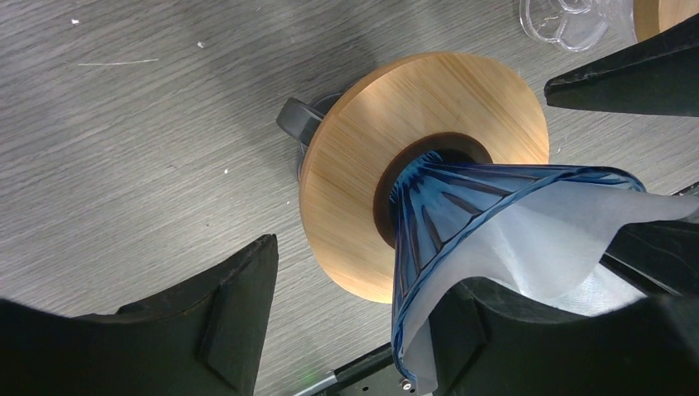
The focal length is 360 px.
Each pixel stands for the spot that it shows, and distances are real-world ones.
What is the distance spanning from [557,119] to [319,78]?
0.194 meters

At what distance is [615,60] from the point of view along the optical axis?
4.38 inches

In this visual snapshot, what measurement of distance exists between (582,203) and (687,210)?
20mm

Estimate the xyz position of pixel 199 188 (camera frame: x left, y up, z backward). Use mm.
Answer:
(94, 7, -222)

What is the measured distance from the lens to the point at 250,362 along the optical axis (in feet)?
0.361

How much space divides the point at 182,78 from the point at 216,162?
0.051m

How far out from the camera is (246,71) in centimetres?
20.1

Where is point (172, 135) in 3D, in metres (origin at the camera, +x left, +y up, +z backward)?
(0.102, 0.037, -0.205)

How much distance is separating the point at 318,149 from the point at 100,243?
0.570ft

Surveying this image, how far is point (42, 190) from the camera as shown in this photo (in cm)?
19.7

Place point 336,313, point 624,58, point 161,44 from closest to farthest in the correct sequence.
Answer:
point 624,58 < point 161,44 < point 336,313

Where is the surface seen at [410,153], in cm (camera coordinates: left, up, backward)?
(-2.5, 1.9, -14.5)

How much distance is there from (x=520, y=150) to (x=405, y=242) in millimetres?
82

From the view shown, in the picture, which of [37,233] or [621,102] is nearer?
[621,102]

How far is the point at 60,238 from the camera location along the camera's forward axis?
0.694 feet

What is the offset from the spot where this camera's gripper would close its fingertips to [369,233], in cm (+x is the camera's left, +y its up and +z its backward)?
(-1.1, 0.4, -0.6)

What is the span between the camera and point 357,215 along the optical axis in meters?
0.150

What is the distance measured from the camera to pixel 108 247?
222mm

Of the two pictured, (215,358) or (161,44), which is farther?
(161,44)

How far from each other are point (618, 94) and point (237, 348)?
0.482 feet

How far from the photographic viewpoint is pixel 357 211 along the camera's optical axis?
0.489ft

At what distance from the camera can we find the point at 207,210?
0.230m

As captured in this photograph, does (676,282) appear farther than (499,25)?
No

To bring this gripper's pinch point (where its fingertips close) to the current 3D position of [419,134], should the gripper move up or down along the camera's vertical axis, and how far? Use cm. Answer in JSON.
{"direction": "up", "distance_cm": 4.4}

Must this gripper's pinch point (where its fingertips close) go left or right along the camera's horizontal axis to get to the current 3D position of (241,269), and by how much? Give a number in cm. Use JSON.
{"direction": "left", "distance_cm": 2.9}

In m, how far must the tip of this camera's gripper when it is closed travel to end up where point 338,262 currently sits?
0.013

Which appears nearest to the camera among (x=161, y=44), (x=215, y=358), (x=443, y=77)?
(x=215, y=358)
